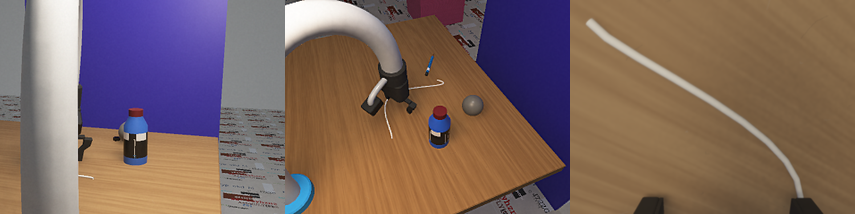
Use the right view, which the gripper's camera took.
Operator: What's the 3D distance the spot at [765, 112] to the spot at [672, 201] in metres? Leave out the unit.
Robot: 0.072
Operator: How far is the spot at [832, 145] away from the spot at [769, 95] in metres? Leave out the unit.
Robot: 0.051
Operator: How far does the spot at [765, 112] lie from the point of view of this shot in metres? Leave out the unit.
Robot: 0.106
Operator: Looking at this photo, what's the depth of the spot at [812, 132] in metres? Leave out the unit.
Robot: 0.114
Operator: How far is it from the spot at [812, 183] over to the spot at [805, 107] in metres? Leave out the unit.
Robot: 0.051
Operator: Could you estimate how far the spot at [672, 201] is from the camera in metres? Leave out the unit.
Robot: 0.119
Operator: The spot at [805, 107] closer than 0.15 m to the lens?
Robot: Yes.
